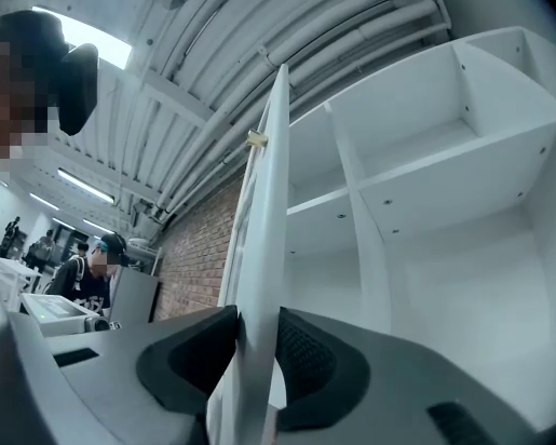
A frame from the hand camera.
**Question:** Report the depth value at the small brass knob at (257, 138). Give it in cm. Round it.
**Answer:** 14 centimeters

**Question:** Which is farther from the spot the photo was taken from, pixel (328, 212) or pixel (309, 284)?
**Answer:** Pixel (309, 284)

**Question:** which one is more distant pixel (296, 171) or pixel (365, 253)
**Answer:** Pixel (296, 171)

